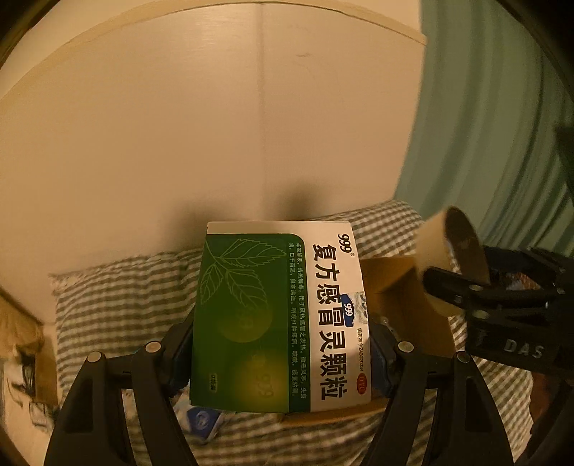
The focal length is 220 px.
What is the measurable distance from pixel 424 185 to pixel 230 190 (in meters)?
0.582

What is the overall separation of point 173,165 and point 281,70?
8.07 inches

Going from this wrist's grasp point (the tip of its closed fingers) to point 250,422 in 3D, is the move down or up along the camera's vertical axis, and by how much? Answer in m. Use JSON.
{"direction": "down", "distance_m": 0.207}

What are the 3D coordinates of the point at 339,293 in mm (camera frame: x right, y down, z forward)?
(25, 21, 91)

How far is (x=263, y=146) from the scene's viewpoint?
1.030ft

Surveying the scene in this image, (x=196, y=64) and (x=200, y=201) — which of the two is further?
(x=200, y=201)

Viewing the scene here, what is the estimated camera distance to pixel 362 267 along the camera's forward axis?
278 mm

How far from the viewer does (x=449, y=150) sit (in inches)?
19.45

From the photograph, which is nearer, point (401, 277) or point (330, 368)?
point (330, 368)

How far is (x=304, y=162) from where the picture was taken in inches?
14.00

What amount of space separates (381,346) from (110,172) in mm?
371

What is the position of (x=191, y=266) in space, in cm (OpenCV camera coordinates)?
(-15.0, 3.6, 35.5)

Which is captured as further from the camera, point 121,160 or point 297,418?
point 121,160

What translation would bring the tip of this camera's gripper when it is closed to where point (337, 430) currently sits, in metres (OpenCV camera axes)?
(0.074, 0.200, 0.071)

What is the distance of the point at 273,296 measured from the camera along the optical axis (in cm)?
9.0

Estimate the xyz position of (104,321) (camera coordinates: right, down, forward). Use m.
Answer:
(-0.285, 0.123, 0.262)

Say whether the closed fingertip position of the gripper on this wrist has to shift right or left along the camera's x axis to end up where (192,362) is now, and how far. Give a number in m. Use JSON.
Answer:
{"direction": "left", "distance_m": 0.034}

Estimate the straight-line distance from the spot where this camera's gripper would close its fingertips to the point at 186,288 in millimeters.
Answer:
259

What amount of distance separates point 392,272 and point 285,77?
315mm

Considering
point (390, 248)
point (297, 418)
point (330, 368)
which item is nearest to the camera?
point (330, 368)

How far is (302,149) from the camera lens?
1.109 ft

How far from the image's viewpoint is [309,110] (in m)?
0.292

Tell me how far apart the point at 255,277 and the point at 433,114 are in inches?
23.34

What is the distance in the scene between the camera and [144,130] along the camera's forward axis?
23.1 centimetres

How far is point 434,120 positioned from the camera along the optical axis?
0.394 m

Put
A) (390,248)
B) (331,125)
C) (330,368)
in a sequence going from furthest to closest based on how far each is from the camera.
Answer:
(390,248), (331,125), (330,368)
